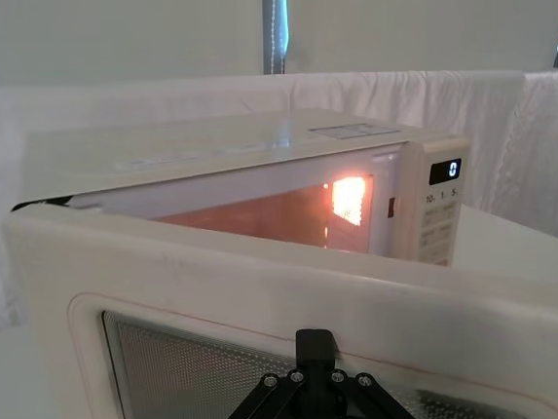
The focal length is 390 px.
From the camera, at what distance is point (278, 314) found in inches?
6.93

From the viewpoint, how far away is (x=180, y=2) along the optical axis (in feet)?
2.625

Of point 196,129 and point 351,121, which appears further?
point 351,121

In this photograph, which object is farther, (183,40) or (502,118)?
(502,118)

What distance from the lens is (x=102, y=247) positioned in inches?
7.55

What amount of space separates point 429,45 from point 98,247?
121.6 cm

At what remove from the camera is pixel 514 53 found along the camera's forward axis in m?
1.334

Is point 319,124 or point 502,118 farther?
point 502,118

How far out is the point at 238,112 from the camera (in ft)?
2.160

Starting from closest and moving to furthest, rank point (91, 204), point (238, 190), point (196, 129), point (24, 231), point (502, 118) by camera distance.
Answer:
1. point (24, 231)
2. point (91, 204)
3. point (238, 190)
4. point (196, 129)
5. point (502, 118)

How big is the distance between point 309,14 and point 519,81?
0.602 metres

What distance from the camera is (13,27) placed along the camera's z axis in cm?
68.7

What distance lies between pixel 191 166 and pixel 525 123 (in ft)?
3.689

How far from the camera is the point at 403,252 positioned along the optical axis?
425 millimetres

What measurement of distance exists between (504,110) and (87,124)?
1.023 meters

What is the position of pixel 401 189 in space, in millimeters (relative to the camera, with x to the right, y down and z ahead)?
(131, -21, 409)

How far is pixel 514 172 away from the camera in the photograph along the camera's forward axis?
1.146m

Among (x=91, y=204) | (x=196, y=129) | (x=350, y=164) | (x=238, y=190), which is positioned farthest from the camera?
(x=196, y=129)

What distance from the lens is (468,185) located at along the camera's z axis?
104.9cm

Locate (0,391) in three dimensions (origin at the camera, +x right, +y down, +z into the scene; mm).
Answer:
(-303, 198, 429)

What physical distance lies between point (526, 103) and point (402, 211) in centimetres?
91.3

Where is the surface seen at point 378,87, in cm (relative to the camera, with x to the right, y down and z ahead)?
(20.8, -25.6, 79.6)

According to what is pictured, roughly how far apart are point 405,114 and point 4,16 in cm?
79.3
